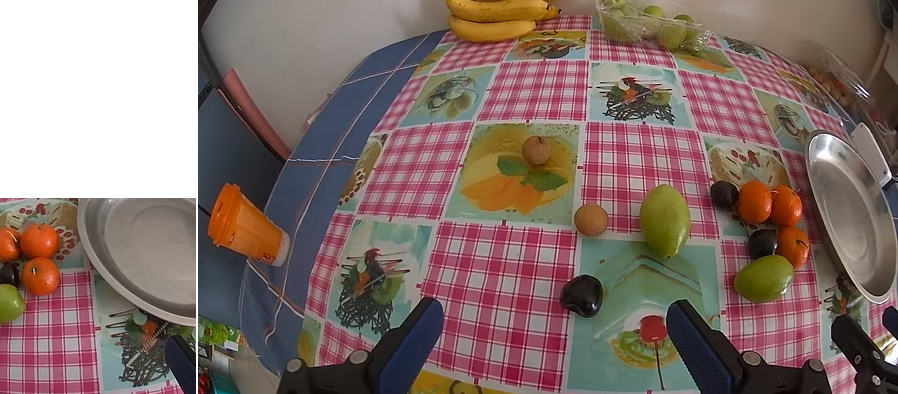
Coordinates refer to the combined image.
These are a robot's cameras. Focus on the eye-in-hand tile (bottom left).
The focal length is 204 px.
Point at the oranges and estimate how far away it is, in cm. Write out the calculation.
Pixel: (40, 240)
Endpoints: (20, 240), (59, 240)
Size in pixels = 59 - 20 = 39 px
Physical size ≈ 3.9 cm
Depth = focal length · physical size / size in pixels = 204 · 3.9 / 39 = 20.4 cm
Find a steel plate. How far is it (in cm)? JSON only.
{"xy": [171, 246], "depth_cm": 21.7}
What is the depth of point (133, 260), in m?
0.21
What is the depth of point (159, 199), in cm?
25.1
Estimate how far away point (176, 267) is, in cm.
20.4
